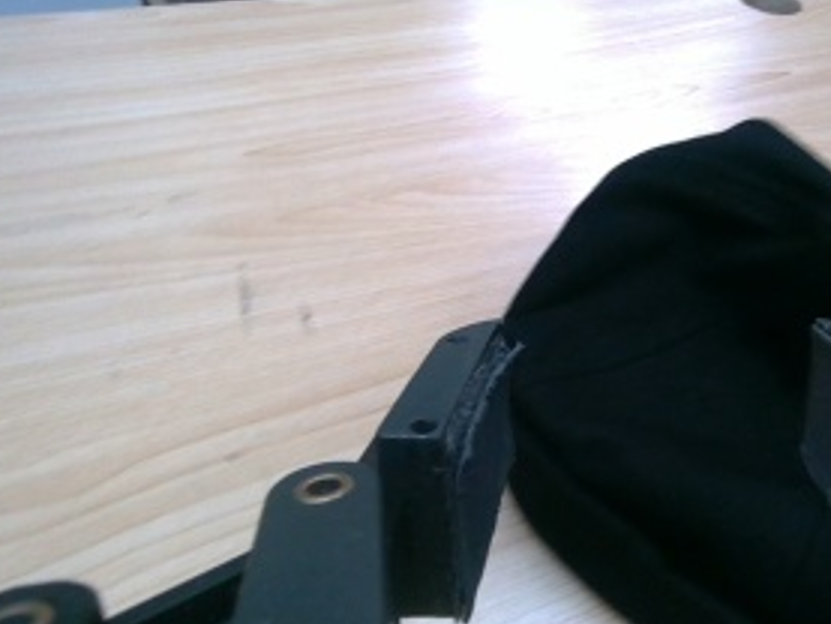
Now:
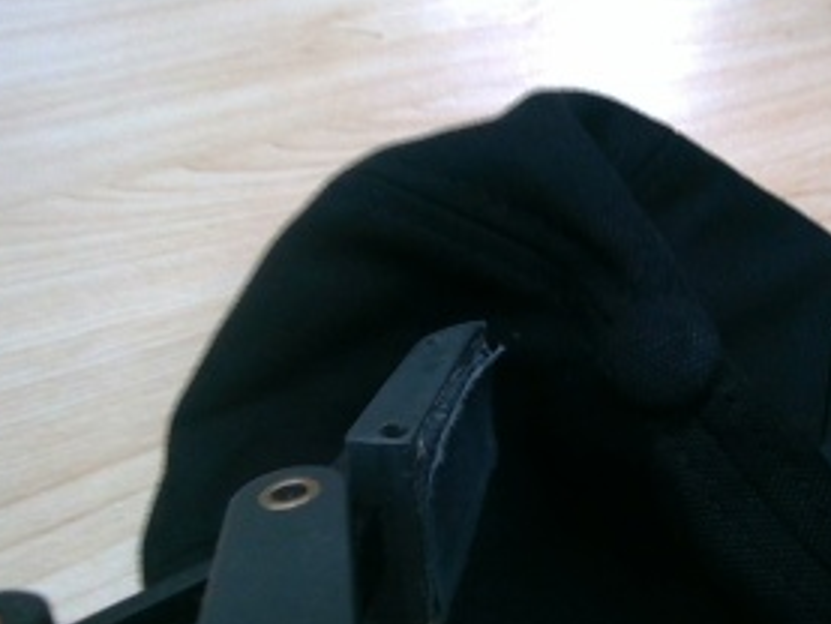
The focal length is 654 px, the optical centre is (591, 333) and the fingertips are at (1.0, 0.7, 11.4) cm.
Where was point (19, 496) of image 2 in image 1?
[346, 391]
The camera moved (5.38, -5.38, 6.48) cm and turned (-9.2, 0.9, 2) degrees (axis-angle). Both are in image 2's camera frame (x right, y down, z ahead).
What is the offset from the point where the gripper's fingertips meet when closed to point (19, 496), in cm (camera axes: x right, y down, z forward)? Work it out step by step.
Same point in image 1: (346, 391)
Lens distortion: small
Corrected for the turn = (346, 391) rotated by (9.2, -0.9, -2) degrees = (335, 295)
Shift in x = 335 − 19 = 316 px
Pixels from centre = 335 − 591 = -256 px
Depth = (focal length × move right − pixels from centre × move ahead) ÷ shift = (654 × 5.38 − (-256) × 6.48) ÷ 316 = (3518.52 − (-1658.88)) ÷ 316 = 5177.4 ÷ 316 = 16.4 cm
Right of the camera ≈ -14.5 cm
Down from the camera ≈ 4.1 cm
Offset = (right, down, depth) − fingertips = (-14.5, 4.1, 16.4) − (1.0, 0.7, 11.4) = (-15.5, 3.4, 5.0) cm
If I closed now, would that point be between the fingertips? no
